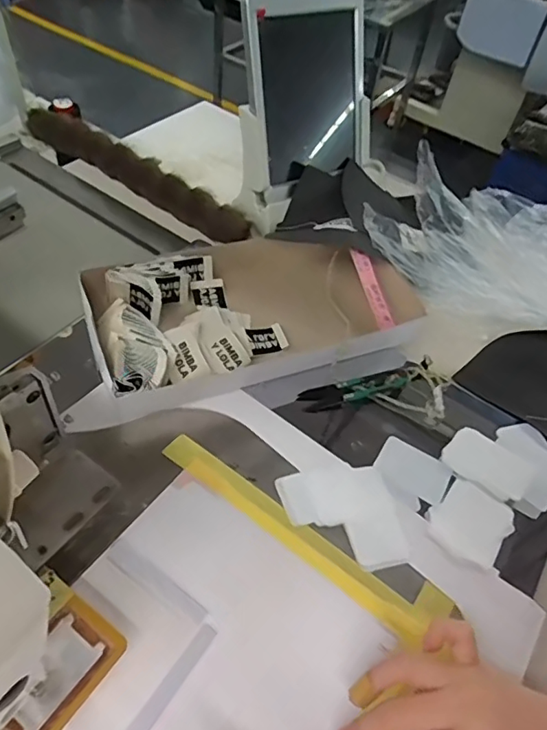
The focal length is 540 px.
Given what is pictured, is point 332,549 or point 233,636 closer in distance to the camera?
point 233,636

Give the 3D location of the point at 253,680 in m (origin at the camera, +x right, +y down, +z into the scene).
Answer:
(-0.013, 0.203, 0.345)

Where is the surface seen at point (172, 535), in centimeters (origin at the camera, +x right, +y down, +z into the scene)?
(-7.5, 12.6, 39.7)

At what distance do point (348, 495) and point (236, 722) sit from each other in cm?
17.6

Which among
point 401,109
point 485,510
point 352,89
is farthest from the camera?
point 401,109

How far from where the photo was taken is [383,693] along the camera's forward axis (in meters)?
0.319

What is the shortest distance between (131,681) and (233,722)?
0.068 m

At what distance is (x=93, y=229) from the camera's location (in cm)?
61.4

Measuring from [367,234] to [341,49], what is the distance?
199mm

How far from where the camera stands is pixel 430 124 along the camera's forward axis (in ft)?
7.865

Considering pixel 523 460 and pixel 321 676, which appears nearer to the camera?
pixel 321 676

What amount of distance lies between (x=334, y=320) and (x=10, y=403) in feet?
1.007

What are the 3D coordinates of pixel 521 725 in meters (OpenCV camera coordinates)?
(0.136, 0.198, 0.294)

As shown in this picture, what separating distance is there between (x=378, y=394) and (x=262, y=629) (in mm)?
229

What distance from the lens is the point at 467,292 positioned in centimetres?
54.0

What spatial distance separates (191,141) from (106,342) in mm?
476

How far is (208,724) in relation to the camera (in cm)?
32.7

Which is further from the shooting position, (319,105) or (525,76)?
(525,76)

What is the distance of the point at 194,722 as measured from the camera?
1.070 feet

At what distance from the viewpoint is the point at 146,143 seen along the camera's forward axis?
863 millimetres

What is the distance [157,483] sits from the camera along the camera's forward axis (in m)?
0.418

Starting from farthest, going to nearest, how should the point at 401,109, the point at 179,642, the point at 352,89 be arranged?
the point at 401,109, the point at 352,89, the point at 179,642

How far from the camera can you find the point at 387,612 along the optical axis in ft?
1.251
